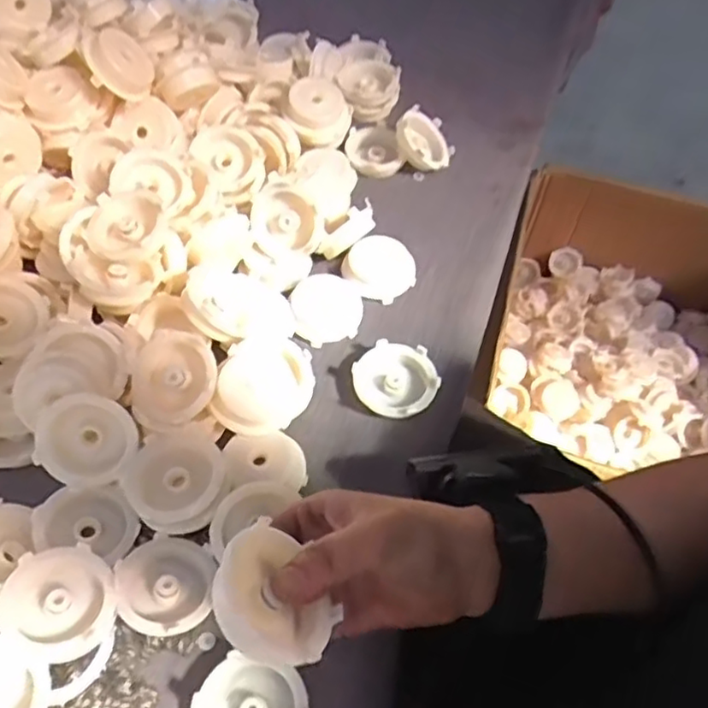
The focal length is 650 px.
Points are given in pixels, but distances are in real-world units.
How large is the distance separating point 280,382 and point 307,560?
6.40 inches

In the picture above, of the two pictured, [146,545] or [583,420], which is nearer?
[146,545]

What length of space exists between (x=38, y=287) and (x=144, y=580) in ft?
0.70

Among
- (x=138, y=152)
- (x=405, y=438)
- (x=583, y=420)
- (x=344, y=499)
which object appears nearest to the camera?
(x=344, y=499)

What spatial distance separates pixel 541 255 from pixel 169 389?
2.845ft

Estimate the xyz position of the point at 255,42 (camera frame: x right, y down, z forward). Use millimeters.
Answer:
(-94, -298, 622)

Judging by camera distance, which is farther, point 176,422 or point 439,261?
point 439,261

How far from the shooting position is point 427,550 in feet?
0.93

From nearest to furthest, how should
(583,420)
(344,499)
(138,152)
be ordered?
1. (344,499)
2. (138,152)
3. (583,420)

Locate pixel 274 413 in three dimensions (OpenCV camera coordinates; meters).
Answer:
(-0.050, 0.037, 0.406)

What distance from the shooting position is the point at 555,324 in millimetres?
1073

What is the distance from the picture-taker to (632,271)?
1117 millimetres

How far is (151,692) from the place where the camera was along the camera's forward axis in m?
0.34

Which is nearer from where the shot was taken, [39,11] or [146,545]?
[146,545]

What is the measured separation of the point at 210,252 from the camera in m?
0.44

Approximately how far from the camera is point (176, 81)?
1.641ft

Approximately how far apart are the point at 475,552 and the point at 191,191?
1.065 ft

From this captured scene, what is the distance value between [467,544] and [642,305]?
98.2 centimetres

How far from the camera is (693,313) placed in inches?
44.18

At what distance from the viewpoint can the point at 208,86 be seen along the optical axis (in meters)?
0.51

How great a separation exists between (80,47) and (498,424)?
17.22 inches

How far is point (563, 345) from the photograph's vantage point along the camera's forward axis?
98.8 centimetres

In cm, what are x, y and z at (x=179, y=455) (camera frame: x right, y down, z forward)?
(-10.1, 5.9, 37.6)
